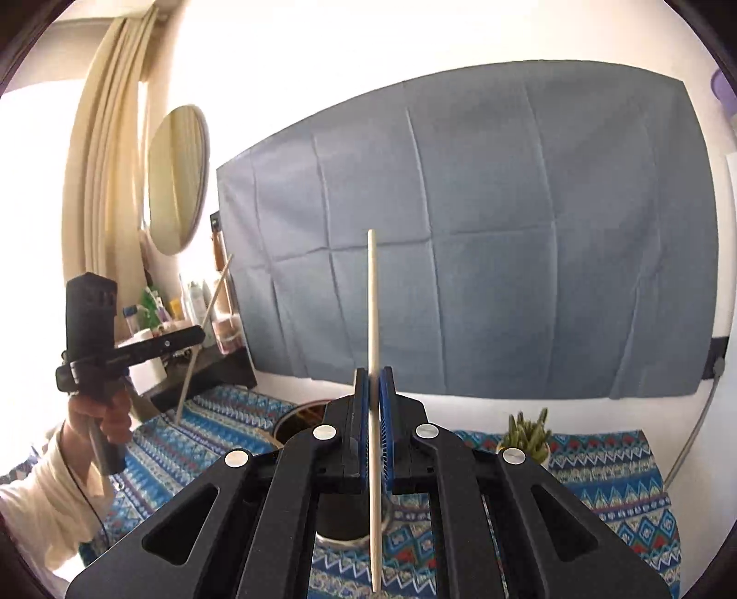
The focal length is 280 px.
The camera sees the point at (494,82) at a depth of 32.4 centimeters.
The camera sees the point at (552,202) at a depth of 34.9 centimeters.
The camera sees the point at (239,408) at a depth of 59.5 centimeters.
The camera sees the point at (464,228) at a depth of 43.1 centimeters.
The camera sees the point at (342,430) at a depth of 8.4 centimeters.
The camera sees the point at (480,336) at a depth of 46.6 centimeters.
